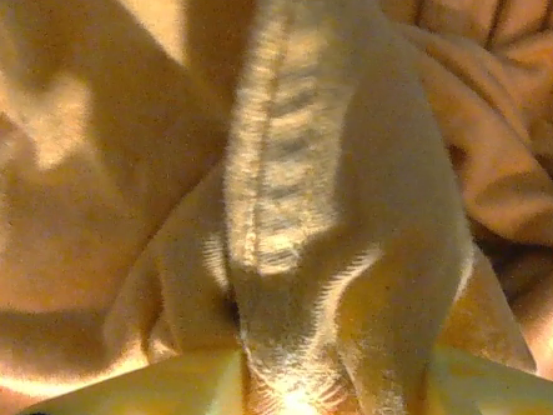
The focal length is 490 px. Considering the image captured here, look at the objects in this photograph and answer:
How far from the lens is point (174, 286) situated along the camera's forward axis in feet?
0.286

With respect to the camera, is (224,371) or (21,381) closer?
(224,371)

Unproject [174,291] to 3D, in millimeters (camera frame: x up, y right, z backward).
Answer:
(-15, -18, -87)

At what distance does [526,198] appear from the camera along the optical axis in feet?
0.348

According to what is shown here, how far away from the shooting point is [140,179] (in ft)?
0.349

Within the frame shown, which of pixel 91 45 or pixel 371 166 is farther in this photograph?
pixel 91 45

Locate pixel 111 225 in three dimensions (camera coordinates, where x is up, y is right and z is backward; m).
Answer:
(-0.004, -0.035, -0.107)

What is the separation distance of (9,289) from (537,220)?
0.117m

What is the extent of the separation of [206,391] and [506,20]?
4.36 inches

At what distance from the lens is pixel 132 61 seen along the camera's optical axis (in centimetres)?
10.2

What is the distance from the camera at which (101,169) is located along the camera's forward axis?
0.107 meters

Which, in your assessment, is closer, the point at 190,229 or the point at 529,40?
the point at 190,229

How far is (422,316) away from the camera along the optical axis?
7.8cm

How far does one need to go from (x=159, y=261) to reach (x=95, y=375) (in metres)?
0.029

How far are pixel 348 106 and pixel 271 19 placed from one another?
19mm

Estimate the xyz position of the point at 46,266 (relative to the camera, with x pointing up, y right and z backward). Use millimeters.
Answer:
(-12, -48, -108)

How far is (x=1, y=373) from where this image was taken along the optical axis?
4.08 inches

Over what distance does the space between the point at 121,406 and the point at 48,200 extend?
0.170 ft

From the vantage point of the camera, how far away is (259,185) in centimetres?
7.9

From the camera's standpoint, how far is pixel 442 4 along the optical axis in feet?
0.380
